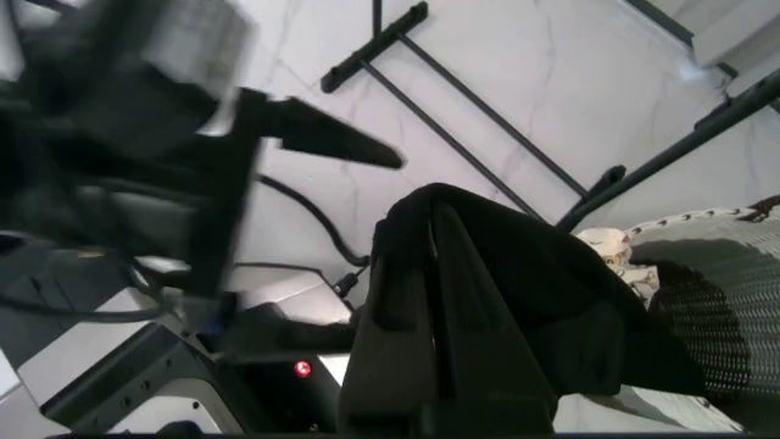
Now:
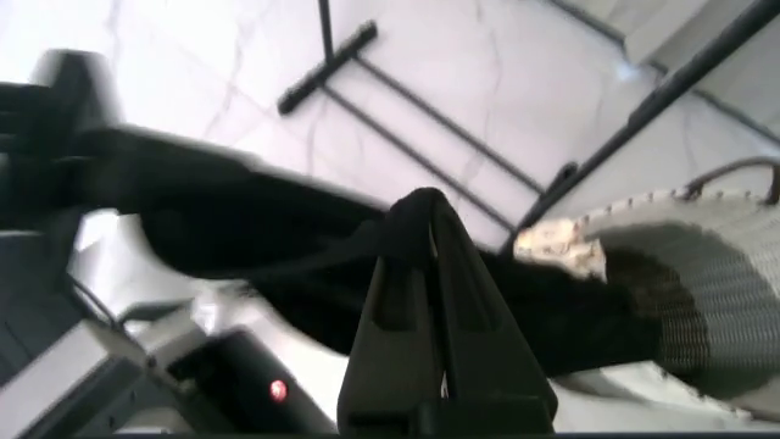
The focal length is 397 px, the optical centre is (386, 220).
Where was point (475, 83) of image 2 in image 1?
[525, 74]
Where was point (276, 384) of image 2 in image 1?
[301, 363]
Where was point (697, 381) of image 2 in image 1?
[732, 408]
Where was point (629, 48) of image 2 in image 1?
[696, 47]
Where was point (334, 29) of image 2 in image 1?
[385, 8]
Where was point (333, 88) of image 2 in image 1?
[378, 68]
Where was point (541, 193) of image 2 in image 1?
[584, 195]
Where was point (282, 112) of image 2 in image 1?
[324, 89]
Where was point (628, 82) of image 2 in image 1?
[691, 83]
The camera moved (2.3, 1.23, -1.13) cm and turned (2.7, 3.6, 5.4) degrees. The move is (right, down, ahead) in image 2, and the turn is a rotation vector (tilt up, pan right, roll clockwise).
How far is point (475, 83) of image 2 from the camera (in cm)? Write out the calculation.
Match in image 1: (525, 74)
Lens distortion: small
With the camera's turn undone = (525, 74) rotated by (-2.7, -3.6, -5.4) degrees = (483, 87)
Parallax in x = 483 - 475 = 8 px, too small to triangulate
Estimated depth ~ 120.3 cm
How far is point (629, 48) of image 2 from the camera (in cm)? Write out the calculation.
Match in image 1: (696, 47)
Lens distortion: small
With the camera's turn undone = (696, 47) rotated by (-2.7, -3.6, -5.4) degrees = (637, 50)
Parallax in x = 637 - 629 = 8 px, too small to triangulate
Estimated depth ~ 122.5 cm
